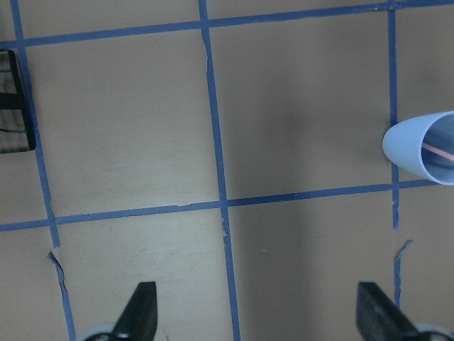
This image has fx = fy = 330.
Give me the fingertip distance to the pink chopstick at (430, 148). Use centimeters. A rough figure will do. Answer: 38 cm
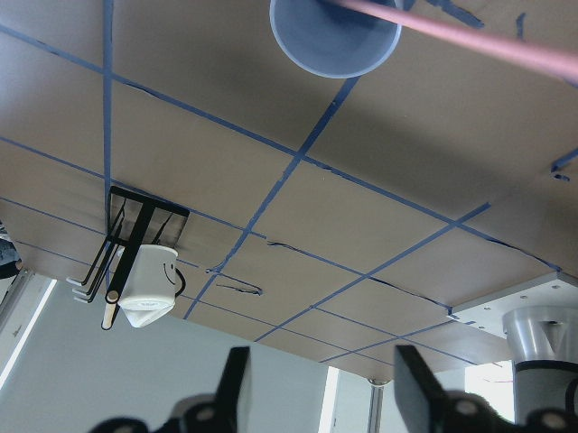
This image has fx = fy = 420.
Give me the fingertip distance to the pink chopstick at (554, 62). Use centimeters. A rough figure will do. Answer: 21 cm
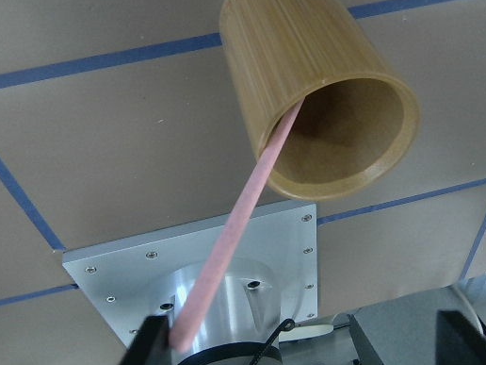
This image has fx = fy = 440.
Give me the fingertip distance to the pink chopstick at (185, 328). Use centimeters. A rough figure will do. Answer: 4 cm
